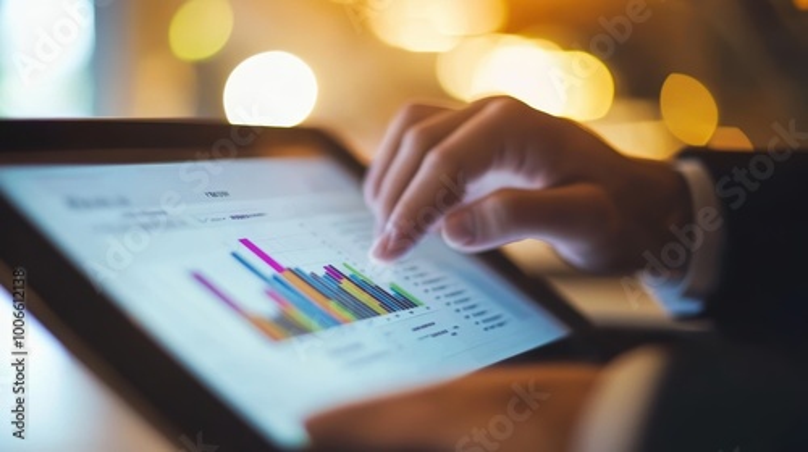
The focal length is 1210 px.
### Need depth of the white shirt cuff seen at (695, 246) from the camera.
The white shirt cuff seen at (695, 246) sits about 0.607 metres away.

